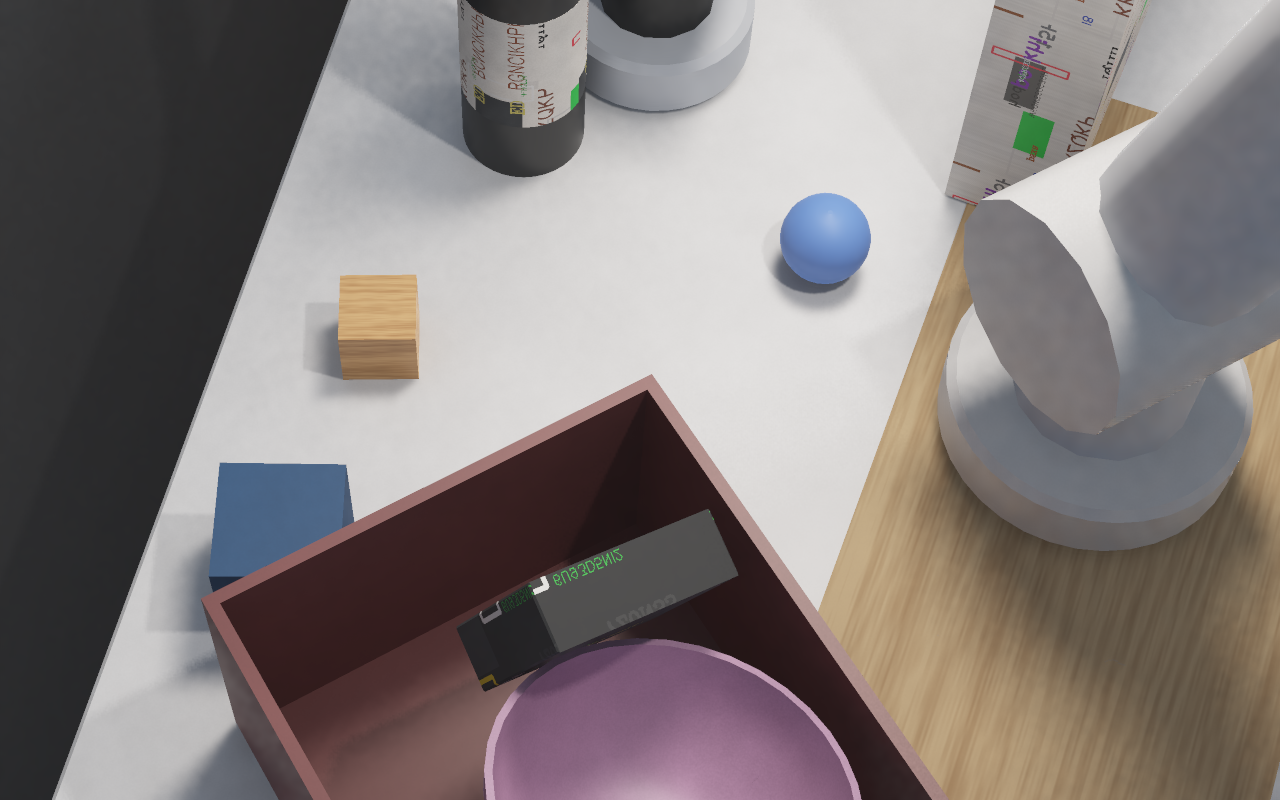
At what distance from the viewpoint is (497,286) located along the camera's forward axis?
1.103m

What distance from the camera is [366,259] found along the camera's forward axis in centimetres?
110.8

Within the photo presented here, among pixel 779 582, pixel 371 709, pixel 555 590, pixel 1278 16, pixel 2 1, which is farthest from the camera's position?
pixel 2 1

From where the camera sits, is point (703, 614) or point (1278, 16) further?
point (703, 614)

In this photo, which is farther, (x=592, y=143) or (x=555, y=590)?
(x=592, y=143)

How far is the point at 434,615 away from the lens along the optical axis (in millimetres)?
997

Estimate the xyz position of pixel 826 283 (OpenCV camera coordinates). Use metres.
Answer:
(0.088, -0.055, 1.097)

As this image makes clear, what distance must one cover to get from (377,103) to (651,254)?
16.1 cm

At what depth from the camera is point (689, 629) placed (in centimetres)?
101.2

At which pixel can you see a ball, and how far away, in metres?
(825, 238), 1.077 metres

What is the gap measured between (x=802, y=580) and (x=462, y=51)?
0.291 meters

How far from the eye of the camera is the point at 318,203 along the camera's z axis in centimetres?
112.3

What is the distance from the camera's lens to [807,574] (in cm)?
103.3

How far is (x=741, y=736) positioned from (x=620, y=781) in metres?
0.050

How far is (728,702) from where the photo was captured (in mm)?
895

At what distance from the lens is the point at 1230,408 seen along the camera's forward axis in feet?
3.421

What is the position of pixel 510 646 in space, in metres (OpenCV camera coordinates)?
(-0.048, 0.091, 0.861)

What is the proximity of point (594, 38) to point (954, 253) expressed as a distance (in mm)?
204
